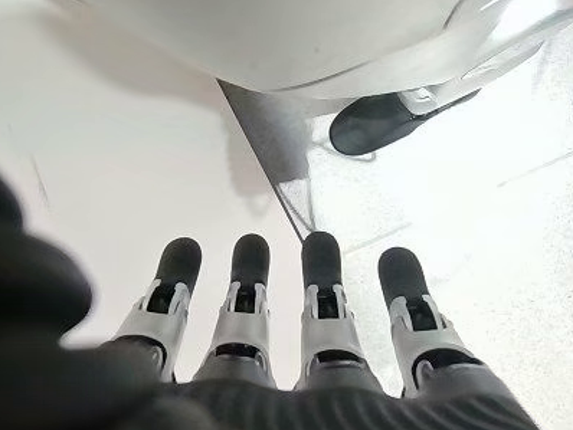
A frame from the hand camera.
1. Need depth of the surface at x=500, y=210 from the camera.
580 mm.
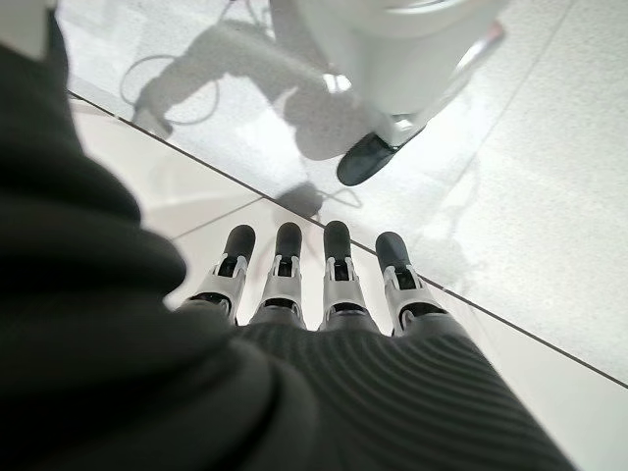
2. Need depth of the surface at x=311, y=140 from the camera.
576 mm.
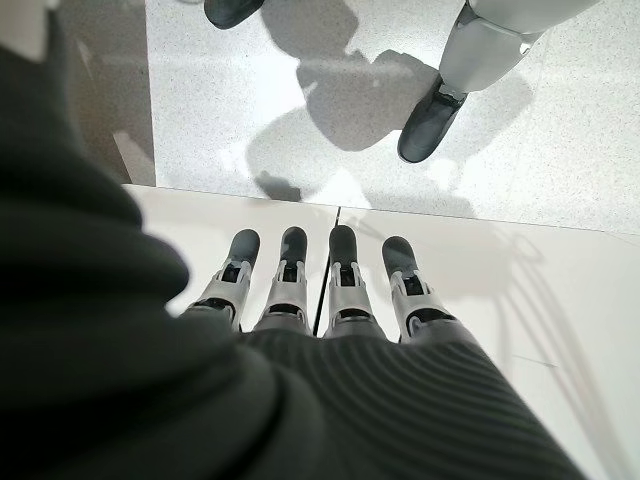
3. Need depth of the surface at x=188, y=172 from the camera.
611 mm.
